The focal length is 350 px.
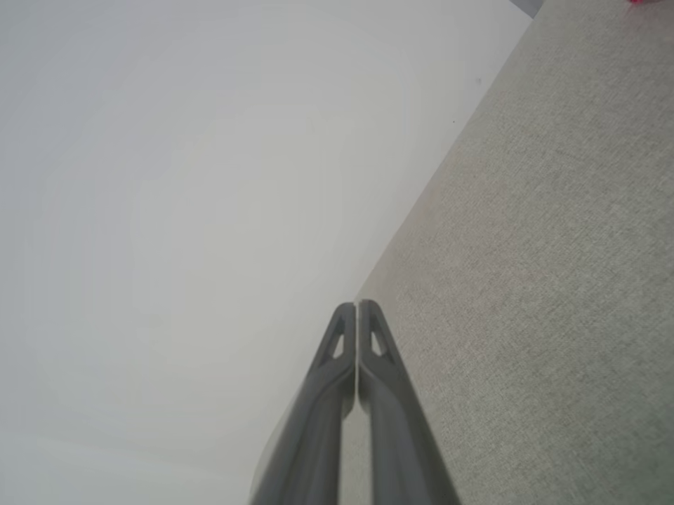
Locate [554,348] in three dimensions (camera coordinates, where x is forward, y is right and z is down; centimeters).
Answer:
(16.7, 10.9, 4.8)

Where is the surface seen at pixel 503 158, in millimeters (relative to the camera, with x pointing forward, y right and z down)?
(265, 130, -74)

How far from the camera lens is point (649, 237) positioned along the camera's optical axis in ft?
0.472

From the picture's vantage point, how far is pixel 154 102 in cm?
46.6

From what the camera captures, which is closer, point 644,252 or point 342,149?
point 644,252

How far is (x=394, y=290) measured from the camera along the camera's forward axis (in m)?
0.347

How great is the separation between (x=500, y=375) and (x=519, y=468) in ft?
0.149

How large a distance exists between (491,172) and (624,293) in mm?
152

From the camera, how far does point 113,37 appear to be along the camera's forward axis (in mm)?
424

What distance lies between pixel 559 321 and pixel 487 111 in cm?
23.7

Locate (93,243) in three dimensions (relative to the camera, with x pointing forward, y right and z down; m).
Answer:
(0.538, -0.372, -0.014)

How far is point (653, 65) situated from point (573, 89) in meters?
0.052

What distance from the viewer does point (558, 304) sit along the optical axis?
174 millimetres

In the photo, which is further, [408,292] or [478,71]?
[478,71]

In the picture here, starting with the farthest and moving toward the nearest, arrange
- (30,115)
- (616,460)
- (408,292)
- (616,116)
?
(30,115), (408,292), (616,116), (616,460)

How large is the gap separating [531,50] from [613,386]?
294 millimetres

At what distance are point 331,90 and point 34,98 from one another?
1.251ft

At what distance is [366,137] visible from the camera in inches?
20.21

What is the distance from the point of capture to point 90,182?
495 mm

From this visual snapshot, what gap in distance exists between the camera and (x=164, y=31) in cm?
43.1

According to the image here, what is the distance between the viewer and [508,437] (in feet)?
0.569

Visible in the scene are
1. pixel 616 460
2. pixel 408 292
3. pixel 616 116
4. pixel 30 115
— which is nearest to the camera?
pixel 616 460

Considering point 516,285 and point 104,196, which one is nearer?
point 516,285
